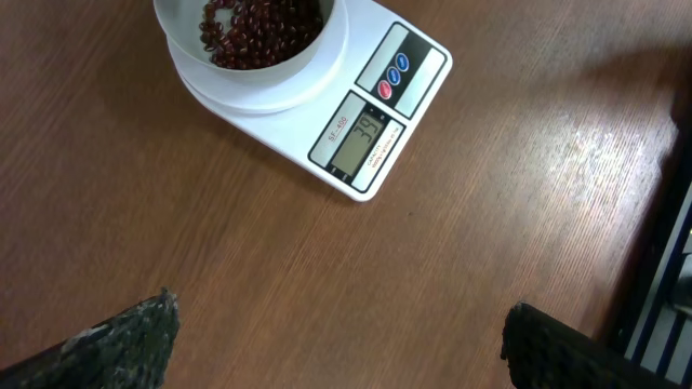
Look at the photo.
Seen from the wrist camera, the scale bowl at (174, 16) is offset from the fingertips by 0.12 m to the left.
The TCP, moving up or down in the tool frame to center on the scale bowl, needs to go 0.08 m up.
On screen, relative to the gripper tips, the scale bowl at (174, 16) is higher.
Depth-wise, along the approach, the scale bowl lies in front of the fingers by 0.20 m.
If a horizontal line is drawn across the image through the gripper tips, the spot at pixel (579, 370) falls below it.
